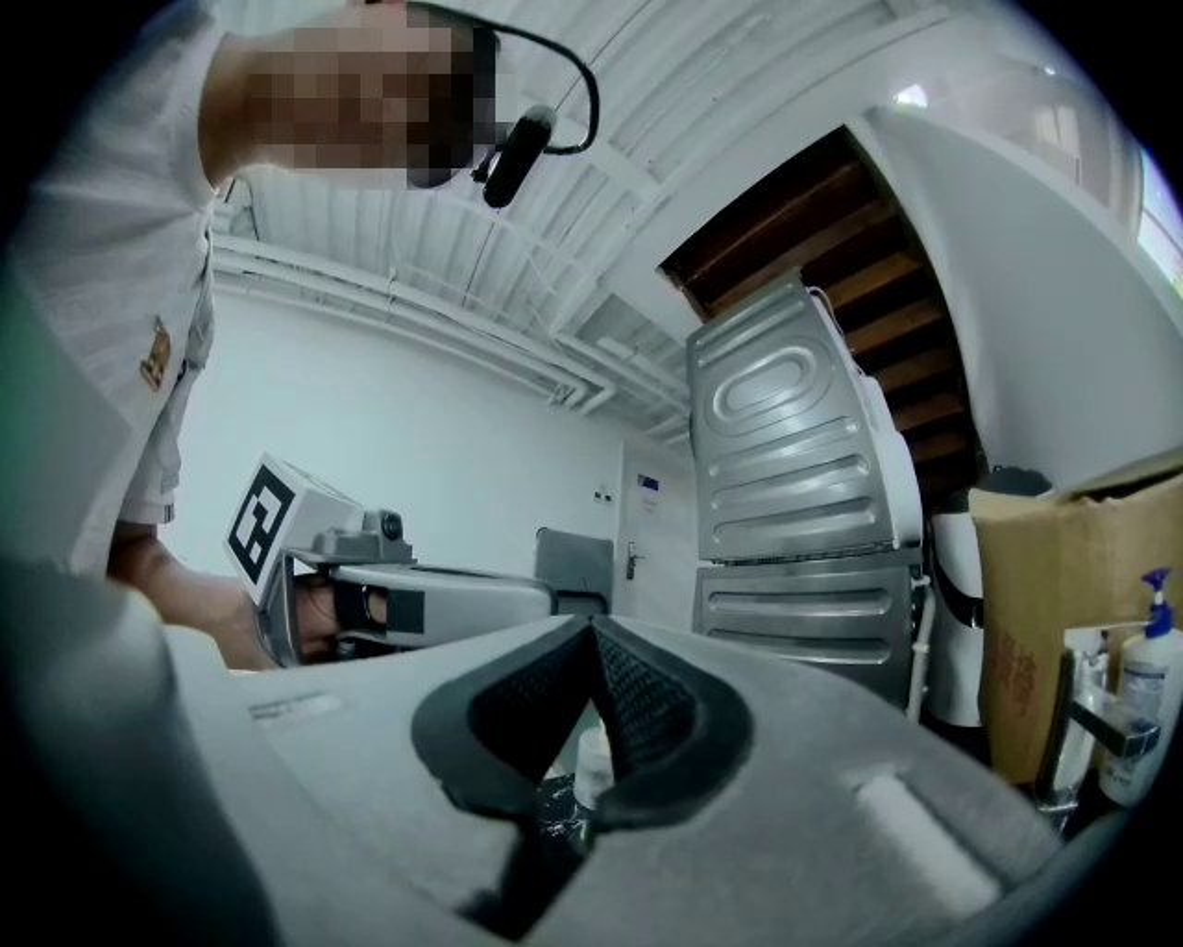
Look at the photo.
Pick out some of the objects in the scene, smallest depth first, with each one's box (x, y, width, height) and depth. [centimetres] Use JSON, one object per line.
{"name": "silver metal appliance", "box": [688, 274, 234, 433], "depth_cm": 51.2}
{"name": "gray chair", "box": [534, 527, 80, 87], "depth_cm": 193.7}
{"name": "white door", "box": [614, 444, 85, 187], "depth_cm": 260.0}

